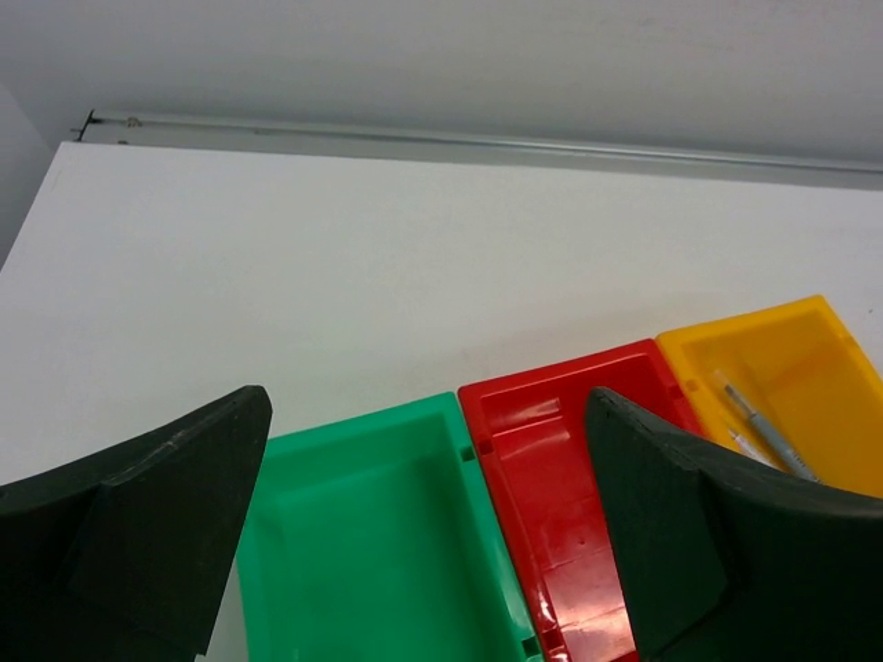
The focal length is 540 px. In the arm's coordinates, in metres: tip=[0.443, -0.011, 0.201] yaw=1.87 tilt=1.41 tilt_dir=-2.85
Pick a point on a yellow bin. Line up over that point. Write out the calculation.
Yellow bin: pixel (792, 357)
Where the gripper would land: (414, 531)
Error right in the picture ≈ 0.242 m
Error up in the picture ≈ 0.102 m
Picture right, in the arm's axes = (cos(yaw), sin(yaw)) = (cos(1.87), sin(1.87)) = (-0.295, 0.956)
Picture up, in the arm's axes = (-sin(yaw), cos(yaw)) = (-0.956, -0.295)
Move = error right × picture right + error up × picture up = 0.242 × (-0.295, 0.956) + 0.102 × (-0.956, -0.295) = (-0.169, 0.201) m
Target = tip + move = (0.443, -0.011) + (-0.169, 0.201) = (0.274, 0.190) m
Distance to move = √((-0.169)² + 0.201²) = 0.263 m
Lined up to begin with (within 0.02 m)? 0.263 ≥ 0.02, so no
